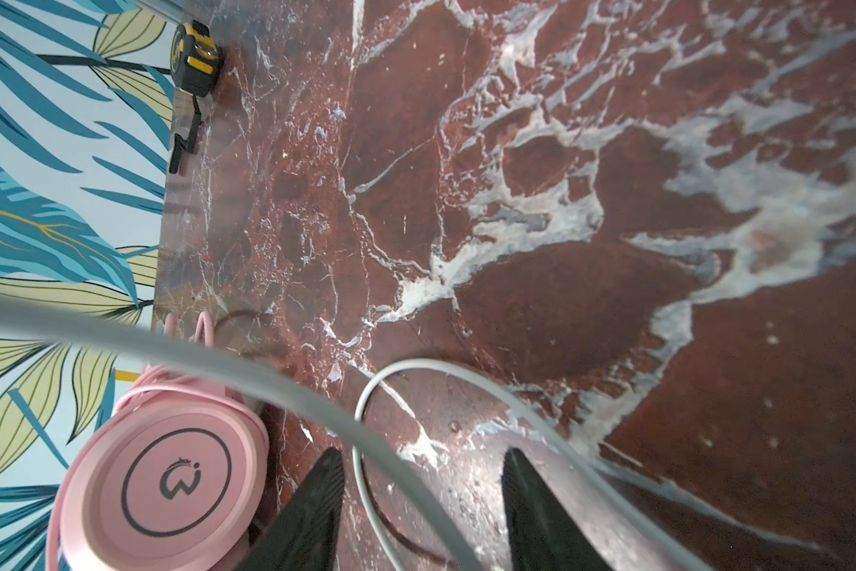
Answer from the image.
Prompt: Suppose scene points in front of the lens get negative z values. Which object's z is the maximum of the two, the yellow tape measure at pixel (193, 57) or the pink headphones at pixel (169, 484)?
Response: The pink headphones

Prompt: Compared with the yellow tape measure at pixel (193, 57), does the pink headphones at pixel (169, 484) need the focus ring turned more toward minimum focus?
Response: Yes

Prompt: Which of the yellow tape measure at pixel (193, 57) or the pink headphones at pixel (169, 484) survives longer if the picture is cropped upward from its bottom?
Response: The yellow tape measure

